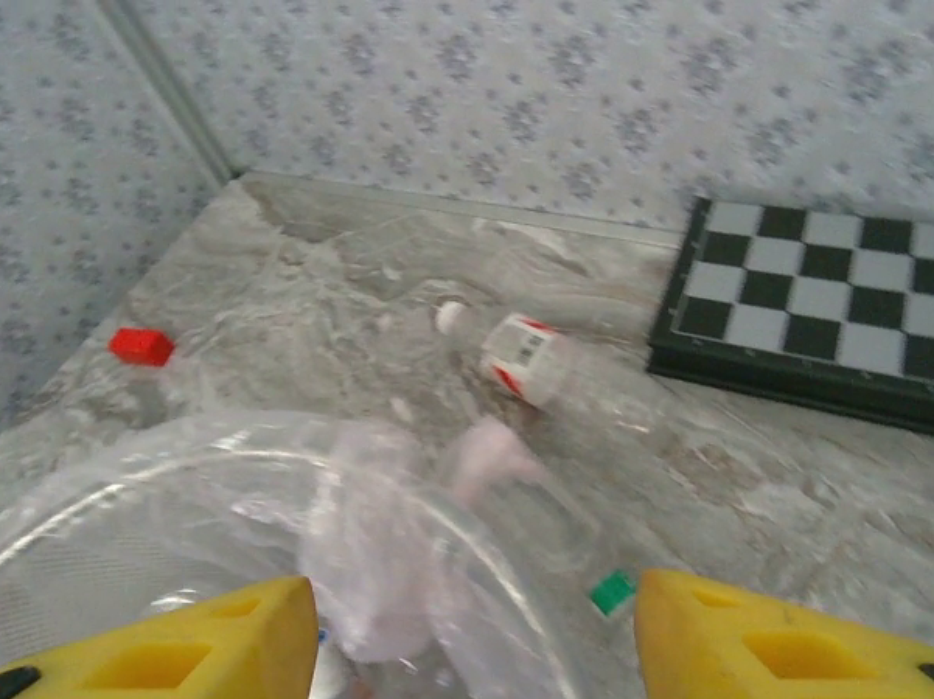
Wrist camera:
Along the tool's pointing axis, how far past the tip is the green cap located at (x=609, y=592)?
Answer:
Approx. 21.8 centimeters.
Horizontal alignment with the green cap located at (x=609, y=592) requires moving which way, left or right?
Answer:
Right, that's it.
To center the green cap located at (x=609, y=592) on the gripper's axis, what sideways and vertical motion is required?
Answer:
It's 8.9 centimeters right and 21.7 centimeters down in the gripper's frame.
